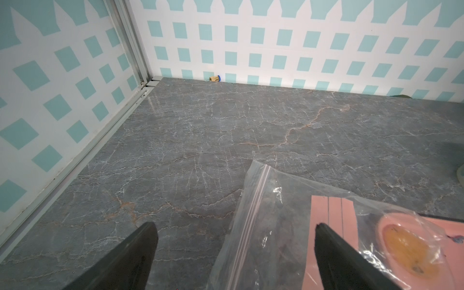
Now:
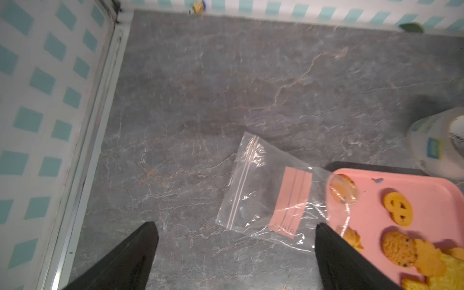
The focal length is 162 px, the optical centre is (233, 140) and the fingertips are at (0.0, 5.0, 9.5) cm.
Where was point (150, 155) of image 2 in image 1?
[134, 185]
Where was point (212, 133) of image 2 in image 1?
[214, 165]
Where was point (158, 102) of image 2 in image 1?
[161, 134]
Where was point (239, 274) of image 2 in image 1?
out of view
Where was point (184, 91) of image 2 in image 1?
[191, 128]
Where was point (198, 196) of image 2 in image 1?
[183, 245]
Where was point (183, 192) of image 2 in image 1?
[161, 237]
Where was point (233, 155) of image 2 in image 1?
[238, 191]
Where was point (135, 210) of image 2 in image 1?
[81, 261]
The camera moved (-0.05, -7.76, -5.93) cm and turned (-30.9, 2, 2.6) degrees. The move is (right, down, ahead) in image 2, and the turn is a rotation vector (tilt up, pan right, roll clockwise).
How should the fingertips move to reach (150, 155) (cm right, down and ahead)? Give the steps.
In image 1: (134, 185)
Lens distortion: small
Corrected for the turn = (134, 185) rotated by (30.9, -2, -2.6) degrees = (127, 100)
Parallax in y = 100 − 155 = -55 px
Pixels from centre = 100 − 140 = -40 px
Depth = (focal length × move down − pixels from centre × move ahead) / parallax = (162 × (-7.76) − (-40) × (-5.93)) / (-55) = (-1257.12 − 237.2) / (-55) = -1494.32 / (-55) = 27.2 cm
Right of the camera ≈ -13.8 cm
Down from the camera ≈ 2.4 cm
Offset = (right, down, depth) − fingertips = (-13.8, 2.4, 27.2) − (0.0, 5.0, 9.5) = (-13.8, -2.6, 17.7) cm
Between the fingers? no
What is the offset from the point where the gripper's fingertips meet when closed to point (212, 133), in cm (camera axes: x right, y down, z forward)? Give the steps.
In image 1: (214, 165)
Lens distortion: small
Corrected for the turn = (214, 165) rotated by (30.9, -2, -2.6) degrees = (206, 75)
Parallax in y = 75 − 133 = -58 px
Pixels from centre = 75 − 140 = -65 px
Depth = (focal length × move down − pixels from centre × move ahead) / parallax = (162 × (-7.76) − (-65) × (-5.93)) / (-58) = (-1257.12 − 385.45) / (-58) = -1642.57 / (-58) = 28.3 cm
Right of the camera = (x − centre x) × depth / focal length = (212 − 233) × 28.3 / 162 = -3.7 cm
Down from the camera = (y − centre y) × depth / focal length = (133 − 140) × 28.3 / 162 = -1.2 cm
Offset = (right, down, depth) − fingertips = (-3.7, -1.2, 28.3) − (0.0, 5.0, 9.5) = (-3.7, -6.2, 18.8) cm
Between the fingers? no
